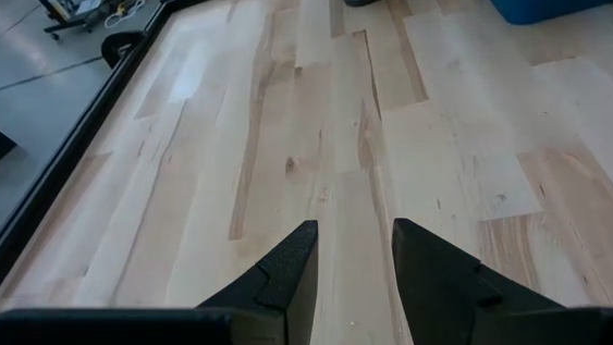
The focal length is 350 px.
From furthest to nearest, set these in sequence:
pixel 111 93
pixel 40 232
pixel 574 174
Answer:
pixel 111 93
pixel 40 232
pixel 574 174

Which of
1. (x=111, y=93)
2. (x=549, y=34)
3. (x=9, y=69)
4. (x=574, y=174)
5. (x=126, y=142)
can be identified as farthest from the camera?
(x=9, y=69)

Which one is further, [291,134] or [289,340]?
[291,134]

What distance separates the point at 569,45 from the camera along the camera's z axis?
0.290m

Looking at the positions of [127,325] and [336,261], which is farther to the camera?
[336,261]

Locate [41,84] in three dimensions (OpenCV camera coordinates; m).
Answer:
(-2.527, -0.845, 3.466)

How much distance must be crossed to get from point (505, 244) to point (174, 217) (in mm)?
261

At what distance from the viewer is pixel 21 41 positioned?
451.6 cm

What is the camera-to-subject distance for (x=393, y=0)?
444 mm

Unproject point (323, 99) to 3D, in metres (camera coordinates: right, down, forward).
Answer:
(0.018, -0.074, 0.356)

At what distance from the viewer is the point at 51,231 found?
0.364 m

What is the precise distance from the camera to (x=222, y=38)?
1.761ft

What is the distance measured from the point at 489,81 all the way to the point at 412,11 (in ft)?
0.544

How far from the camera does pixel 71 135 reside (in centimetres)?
45.3

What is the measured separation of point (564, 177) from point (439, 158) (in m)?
0.081

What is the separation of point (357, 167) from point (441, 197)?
0.071m

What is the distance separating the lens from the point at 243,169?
0.328m

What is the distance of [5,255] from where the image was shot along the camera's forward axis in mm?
347

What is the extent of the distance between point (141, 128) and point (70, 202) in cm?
11.2

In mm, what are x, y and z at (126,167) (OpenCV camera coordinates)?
(-196, -6, 395)

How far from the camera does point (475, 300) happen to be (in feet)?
0.193

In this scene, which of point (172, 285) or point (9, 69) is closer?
point (172, 285)

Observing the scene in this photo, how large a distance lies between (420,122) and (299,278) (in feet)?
0.818
